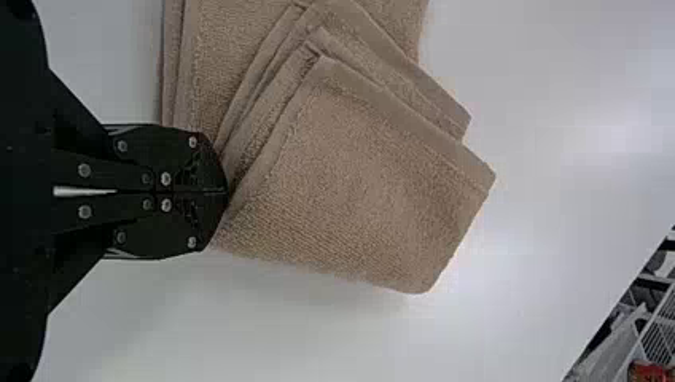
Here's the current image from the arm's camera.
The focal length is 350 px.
The distance between the lens and pixel (446, 357) is 0.299 metres.
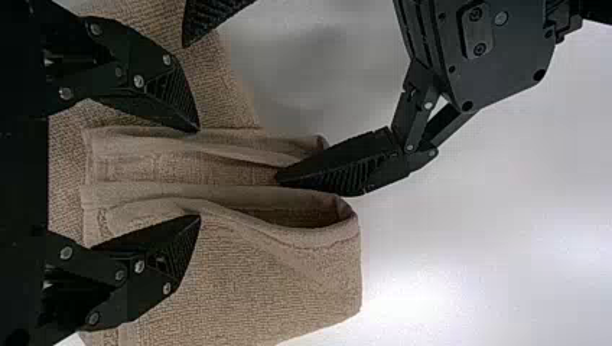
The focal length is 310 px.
The distance between the lens and pixel (100, 260) is 0.116 metres.
